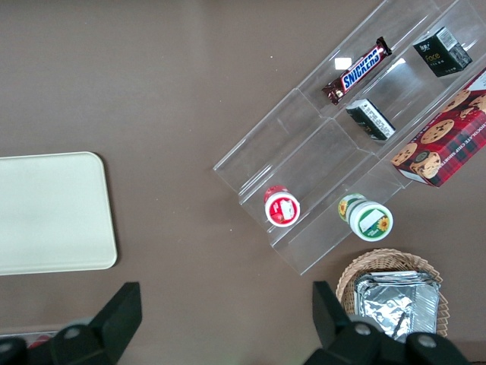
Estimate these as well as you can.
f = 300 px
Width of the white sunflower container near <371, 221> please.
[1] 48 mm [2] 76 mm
1
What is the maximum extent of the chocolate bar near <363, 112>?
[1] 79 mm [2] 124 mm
1
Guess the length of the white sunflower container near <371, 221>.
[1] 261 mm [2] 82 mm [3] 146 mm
2
